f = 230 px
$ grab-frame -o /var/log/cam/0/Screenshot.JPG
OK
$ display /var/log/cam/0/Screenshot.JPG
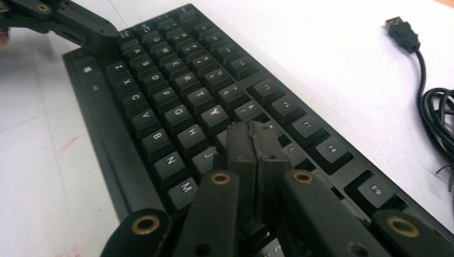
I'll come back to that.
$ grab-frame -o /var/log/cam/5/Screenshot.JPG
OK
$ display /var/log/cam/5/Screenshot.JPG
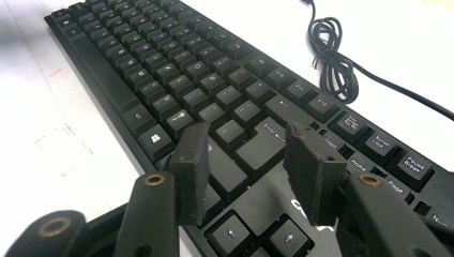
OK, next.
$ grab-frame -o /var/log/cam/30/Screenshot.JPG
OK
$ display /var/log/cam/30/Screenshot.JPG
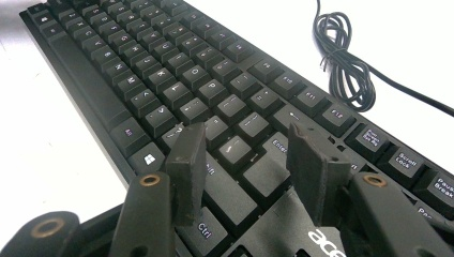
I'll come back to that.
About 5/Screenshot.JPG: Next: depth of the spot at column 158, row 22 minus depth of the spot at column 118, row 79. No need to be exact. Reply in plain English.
The depth gap between the spot at column 118, row 79 and the farther spot at column 158, row 22 is 45 mm.
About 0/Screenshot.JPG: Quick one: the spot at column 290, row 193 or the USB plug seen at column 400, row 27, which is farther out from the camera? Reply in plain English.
Given the USB plug seen at column 400, row 27 and the spot at column 290, row 193, the farther one from the lens is the USB plug seen at column 400, row 27.
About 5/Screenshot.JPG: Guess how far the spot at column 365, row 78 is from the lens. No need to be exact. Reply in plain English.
Measured from the camera, the spot at column 365, row 78 is 199 mm away.
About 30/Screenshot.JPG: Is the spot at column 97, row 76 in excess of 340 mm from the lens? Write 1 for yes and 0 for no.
0
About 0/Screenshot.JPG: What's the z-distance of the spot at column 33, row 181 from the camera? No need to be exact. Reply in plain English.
The spot at column 33, row 181 has a depth from the camera of 147 mm.
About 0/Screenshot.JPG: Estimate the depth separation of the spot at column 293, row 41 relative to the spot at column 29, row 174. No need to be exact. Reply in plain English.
The spot at column 293, row 41 is farther from the camera than the spot at column 29, row 174 by 67 mm.
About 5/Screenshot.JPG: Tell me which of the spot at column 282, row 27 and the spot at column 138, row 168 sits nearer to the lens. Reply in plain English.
Of the spot at column 282, row 27 and the spot at column 138, row 168, the camera is closer to the spot at column 138, row 168.
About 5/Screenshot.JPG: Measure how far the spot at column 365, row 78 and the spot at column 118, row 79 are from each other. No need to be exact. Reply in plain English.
Between the spot at column 365, row 78 and the spot at column 118, row 79, the distance is 205 mm.
